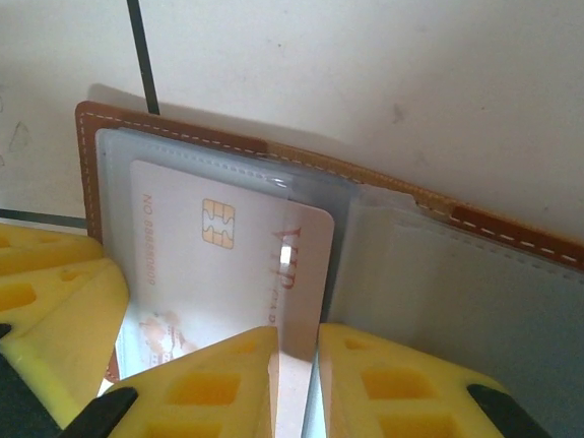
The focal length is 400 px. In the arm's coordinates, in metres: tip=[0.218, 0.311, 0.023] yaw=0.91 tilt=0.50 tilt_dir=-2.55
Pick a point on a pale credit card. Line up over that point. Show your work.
Pale credit card: at (232, 259)
Going straight down, the gripper lands at: (300, 346)
Gap right in the picture ≈ -0.016 m
Gap up in the picture ≈ 0.019 m
Picture right, in the arm's axes = (cos(yaw), sin(yaw)) = (cos(0.91), sin(0.91)) = (0.614, 0.790)
Picture up, in the arm's axes = (-sin(yaw), cos(yaw)) = (-0.790, 0.614)
Move = gap right · picture right + gap up · picture up = -0.016 · (0.614, 0.790) + 0.019 · (-0.790, 0.614) = (-0.025, -0.001) m
Target = tip + move = (0.218, 0.311) + (-0.025, -0.001) = (0.193, 0.310) m
Distance to move = √((-0.025)² + (-0.001)²) = 0.025 m
Lined up already (within 0.02 m)? 0.025 ≥ 0.02, so no
